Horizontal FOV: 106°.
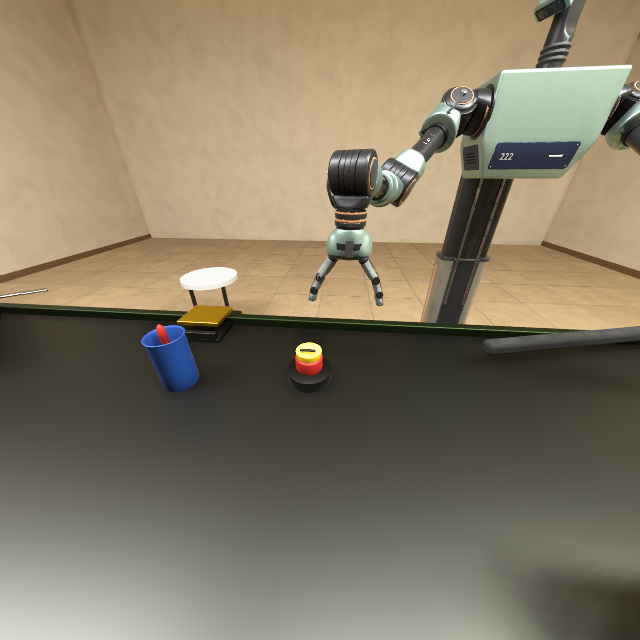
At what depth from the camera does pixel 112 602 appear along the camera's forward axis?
0.881 ft

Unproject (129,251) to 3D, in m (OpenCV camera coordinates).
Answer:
(-3.910, -1.406, 4.866)

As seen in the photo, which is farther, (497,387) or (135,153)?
(135,153)

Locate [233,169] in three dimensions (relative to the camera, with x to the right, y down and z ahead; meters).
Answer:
(-1.850, -3.218, 5.069)

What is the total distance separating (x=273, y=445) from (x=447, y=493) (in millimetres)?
288

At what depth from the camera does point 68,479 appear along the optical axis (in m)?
0.38

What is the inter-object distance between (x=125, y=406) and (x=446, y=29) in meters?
6.33

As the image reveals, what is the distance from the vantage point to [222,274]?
217.6 centimetres

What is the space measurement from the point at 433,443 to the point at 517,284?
12.844ft

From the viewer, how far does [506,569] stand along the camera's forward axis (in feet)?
0.95

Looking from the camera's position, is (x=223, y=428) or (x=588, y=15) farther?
(x=588, y=15)

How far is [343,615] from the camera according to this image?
0.26 meters

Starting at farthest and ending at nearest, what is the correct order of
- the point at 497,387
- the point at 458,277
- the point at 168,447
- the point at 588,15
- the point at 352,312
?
1. the point at 588,15
2. the point at 352,312
3. the point at 458,277
4. the point at 497,387
5. the point at 168,447

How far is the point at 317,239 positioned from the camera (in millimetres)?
5644

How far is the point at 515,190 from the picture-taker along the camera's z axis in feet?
15.69

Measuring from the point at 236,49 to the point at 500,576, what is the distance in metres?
6.55

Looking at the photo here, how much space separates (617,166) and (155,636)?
675.3cm

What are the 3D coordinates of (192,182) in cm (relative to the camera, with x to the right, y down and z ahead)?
(-283.6, -305.9, 527.4)

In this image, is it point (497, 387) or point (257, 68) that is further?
point (257, 68)

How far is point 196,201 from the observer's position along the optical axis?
5469 mm

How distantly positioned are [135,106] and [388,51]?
4848 millimetres

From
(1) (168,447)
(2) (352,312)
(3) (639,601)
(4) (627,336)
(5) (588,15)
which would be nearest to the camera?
(3) (639,601)

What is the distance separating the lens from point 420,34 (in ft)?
12.61
